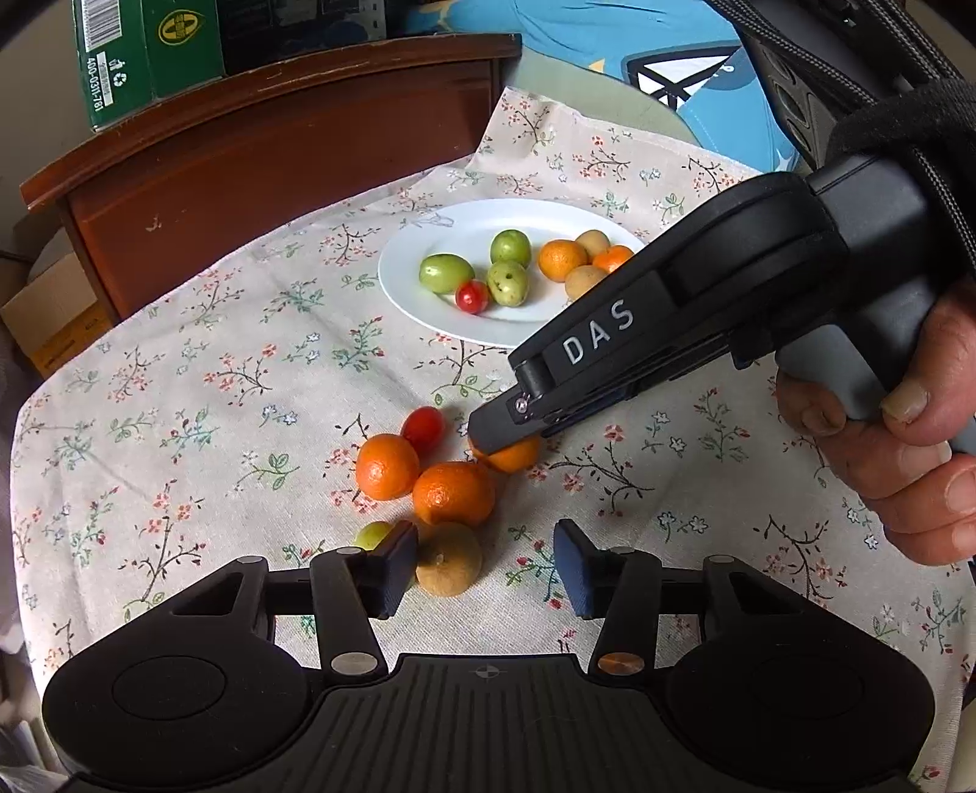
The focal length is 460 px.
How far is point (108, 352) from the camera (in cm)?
27.3
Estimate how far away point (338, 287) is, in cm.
31.6
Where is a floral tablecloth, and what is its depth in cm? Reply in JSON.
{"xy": [244, 379], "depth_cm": 25.7}
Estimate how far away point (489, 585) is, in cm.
17.7
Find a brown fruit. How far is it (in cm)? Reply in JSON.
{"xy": [449, 559], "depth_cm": 16.3}
